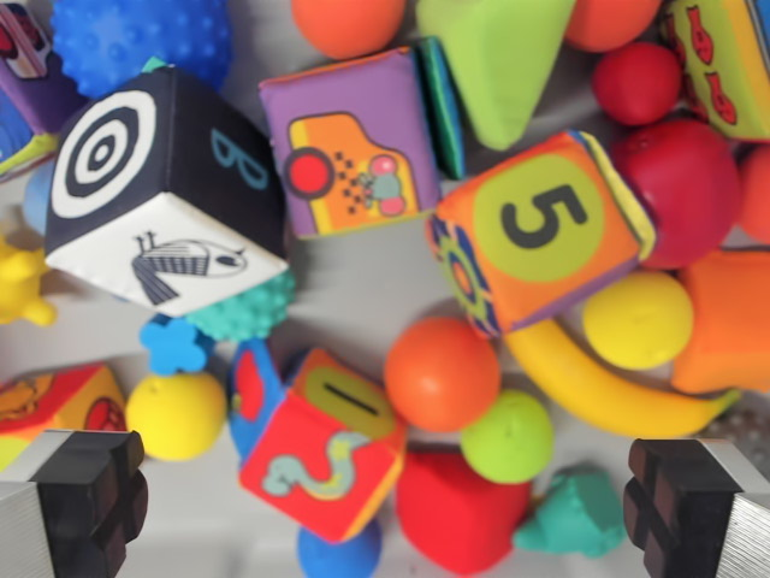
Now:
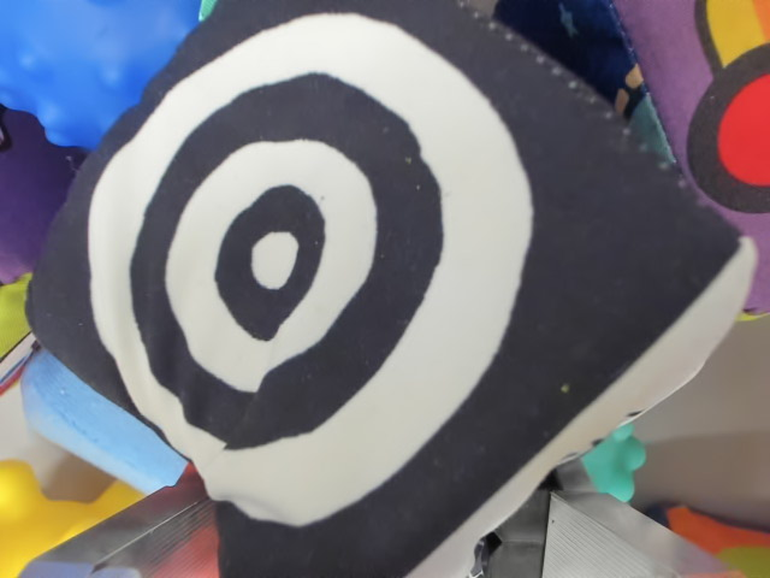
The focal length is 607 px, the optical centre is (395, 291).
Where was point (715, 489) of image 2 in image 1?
[343, 348]
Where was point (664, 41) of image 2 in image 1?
[277, 135]
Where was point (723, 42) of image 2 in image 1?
[295, 142]
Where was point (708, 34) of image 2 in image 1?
[290, 137]
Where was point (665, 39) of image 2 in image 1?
[278, 134]
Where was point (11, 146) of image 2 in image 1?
[48, 78]
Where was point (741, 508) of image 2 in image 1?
[354, 363]
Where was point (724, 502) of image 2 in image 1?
[346, 357]
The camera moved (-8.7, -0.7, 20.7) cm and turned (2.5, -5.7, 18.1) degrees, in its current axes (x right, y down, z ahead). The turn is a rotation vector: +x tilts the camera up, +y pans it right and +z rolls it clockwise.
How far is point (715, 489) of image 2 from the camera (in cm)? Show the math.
Match in image 1: (343, 348)
Lens distortion: small
With the camera's turn undone = (343, 348) rotated by (-2.5, 5.7, -18.1) degrees = (427, 378)
Disparity in x = 427 − 715 = -288 px
Pixels from centre = 427 − 395 = 32 px
Depth = (focal length × move right − pixels from centre × move ahead) / disparity = (607 × (-8.7) − 32 × 20.7) / (-288) = (-5280.9 − 662.4) / (-288) = -5943.3 / (-288) = 20.6 cm
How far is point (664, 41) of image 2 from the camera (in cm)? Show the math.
Match in image 1: (277, 135)
Lens distortion: small
With the camera's turn undone = (277, 135) rotated by (-2.5, 5.7, -18.1) degrees = (301, 199)
Disparity in x = 301 − 664 = -363 px
Pixels from centre = 301 − 395 = -94 px
Depth = (focal length × move right − pixels from centre × move ahead) / disparity = (607 × (-8.7) − (-94) × 20.7) / (-363) = (-5280.9 − (-1945.8)) / (-363) = -3335.1 / (-363) = 9.2 cm
